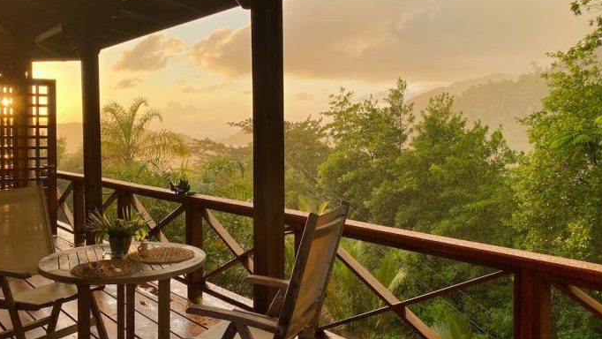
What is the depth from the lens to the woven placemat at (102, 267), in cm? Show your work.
Edge pixels: (71, 269), (142, 268)
Physical size parallel to the image plane ≈ 32.0 cm
Size in the image = √((142 - 71)² + (269 - 268)²) = 71 px
Focal length ≈ 480 px
Distance = focal length · physical size / size in the image = 480 · 32.0 / 71 = 216.3 cm
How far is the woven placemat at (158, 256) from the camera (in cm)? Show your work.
Edge pixels: (128, 255), (194, 255)
Physical size parallel to the image plane ≈ 33.1 cm
Size in the image = 194 - 128 = 66 px
Distance = focal length · physical size / size in the image = 480 · 33.1 / 66 = 240.7 cm
